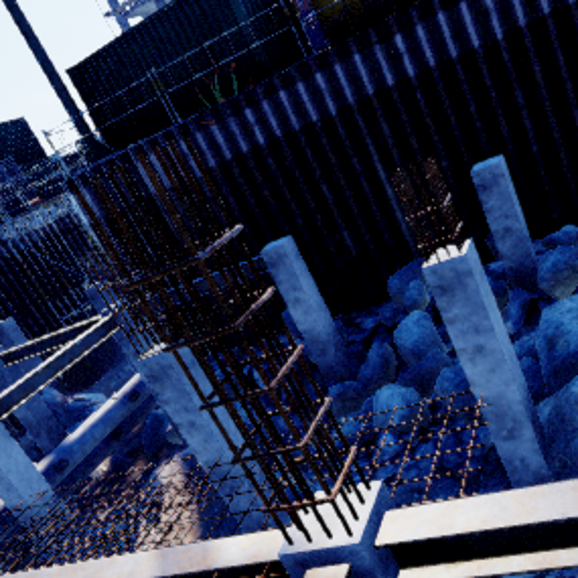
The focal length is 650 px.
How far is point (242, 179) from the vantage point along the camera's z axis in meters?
17.1

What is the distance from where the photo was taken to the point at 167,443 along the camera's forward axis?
64.0ft

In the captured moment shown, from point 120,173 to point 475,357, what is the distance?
6269 mm

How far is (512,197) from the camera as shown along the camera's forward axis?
12.4m

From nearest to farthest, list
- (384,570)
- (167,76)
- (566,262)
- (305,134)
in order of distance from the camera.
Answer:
(384,570) < (566,262) < (305,134) < (167,76)

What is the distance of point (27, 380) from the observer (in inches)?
576

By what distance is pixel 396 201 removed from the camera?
1585 cm

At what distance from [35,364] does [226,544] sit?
24.0 m

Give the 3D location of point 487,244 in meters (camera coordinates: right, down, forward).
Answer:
(4.82, -1.02, 15.23)

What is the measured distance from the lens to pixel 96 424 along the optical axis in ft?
58.8

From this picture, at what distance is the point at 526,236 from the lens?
1265 centimetres

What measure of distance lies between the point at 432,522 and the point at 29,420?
18.5 metres

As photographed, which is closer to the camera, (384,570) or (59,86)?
(384,570)

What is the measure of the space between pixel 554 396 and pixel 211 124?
1092 centimetres

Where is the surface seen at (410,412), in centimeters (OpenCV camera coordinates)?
(241, 244, 1224)

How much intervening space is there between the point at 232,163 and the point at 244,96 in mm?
1656

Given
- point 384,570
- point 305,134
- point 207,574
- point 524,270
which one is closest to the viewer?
point 384,570

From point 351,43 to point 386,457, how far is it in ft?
29.5

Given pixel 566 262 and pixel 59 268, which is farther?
pixel 59 268

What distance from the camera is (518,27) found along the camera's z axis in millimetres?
13493

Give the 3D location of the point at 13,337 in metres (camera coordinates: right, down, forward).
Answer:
(-10.29, 2.05, 26.42)

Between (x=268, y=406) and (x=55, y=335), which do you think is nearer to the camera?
(x=268, y=406)

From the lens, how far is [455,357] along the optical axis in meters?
13.5
